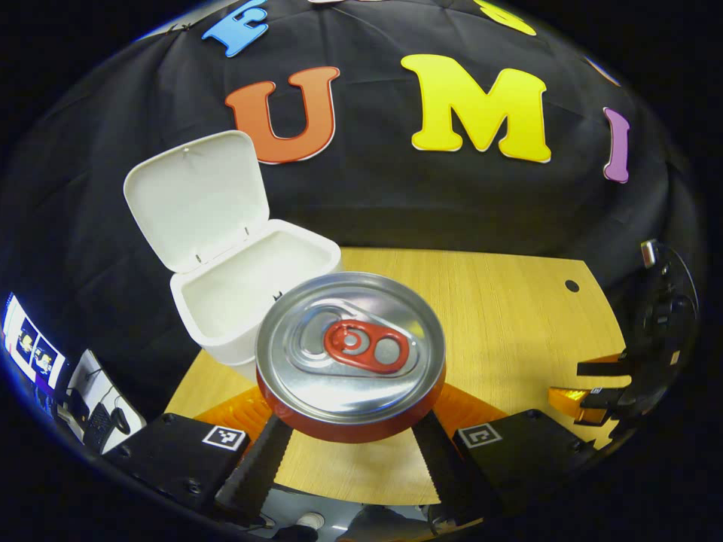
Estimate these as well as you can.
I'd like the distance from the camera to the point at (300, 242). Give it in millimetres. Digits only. 348
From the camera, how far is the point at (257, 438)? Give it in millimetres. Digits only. 66
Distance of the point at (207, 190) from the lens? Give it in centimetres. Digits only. 27.1
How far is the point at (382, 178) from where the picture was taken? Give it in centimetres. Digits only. 52.5
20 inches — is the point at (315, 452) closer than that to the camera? Yes
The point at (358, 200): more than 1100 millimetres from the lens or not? No
